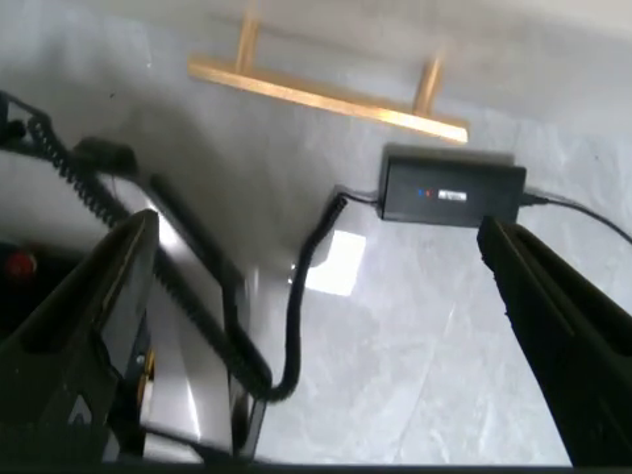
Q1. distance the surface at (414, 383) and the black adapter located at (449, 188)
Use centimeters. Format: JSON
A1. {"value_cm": 38.4}

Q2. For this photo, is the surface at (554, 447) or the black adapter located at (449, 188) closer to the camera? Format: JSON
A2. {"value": "black adapter located at (449, 188)"}

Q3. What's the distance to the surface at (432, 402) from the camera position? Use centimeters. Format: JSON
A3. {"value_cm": 84.4}

